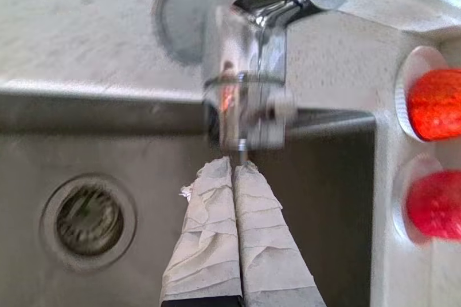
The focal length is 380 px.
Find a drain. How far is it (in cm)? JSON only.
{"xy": [88, 217], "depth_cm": 45.9}
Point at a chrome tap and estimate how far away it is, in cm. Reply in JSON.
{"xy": [238, 50], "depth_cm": 19.6}
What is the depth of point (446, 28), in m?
0.407
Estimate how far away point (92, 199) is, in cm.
46.1
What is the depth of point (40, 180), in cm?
42.5
